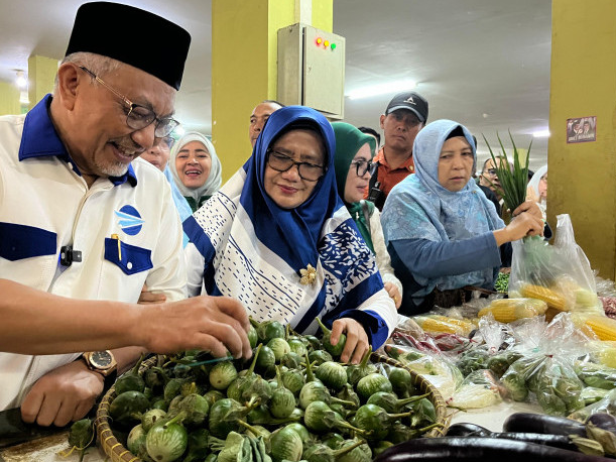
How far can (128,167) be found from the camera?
1.67 meters

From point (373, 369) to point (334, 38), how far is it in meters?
3.35

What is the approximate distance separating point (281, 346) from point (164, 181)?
819mm

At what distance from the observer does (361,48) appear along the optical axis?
8.79m

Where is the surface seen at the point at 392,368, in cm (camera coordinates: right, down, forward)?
(24, 39, 147)

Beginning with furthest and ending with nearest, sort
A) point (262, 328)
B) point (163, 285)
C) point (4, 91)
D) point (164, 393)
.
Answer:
point (4, 91) > point (163, 285) > point (262, 328) > point (164, 393)

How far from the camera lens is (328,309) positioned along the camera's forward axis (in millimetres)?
2167

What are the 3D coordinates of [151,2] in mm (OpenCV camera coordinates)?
(-2196, -3208, 7139)

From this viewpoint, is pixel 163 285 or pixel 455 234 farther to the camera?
pixel 455 234

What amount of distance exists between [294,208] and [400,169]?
8.27 feet

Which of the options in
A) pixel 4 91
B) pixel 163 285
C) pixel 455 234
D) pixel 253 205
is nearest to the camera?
pixel 163 285

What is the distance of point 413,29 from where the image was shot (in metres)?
7.89

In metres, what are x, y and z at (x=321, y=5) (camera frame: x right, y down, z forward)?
(0.12, -2.00, 4.54)

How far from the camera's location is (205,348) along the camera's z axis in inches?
45.8

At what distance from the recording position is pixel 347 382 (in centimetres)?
134

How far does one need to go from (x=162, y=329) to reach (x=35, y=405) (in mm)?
416

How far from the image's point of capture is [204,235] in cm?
213

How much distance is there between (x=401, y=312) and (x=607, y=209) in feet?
6.54

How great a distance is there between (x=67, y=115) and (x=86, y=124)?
0.10 m

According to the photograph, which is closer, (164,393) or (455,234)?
(164,393)

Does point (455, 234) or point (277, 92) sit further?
point (277, 92)

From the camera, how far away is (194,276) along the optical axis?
211cm

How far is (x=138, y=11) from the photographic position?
1.55 m
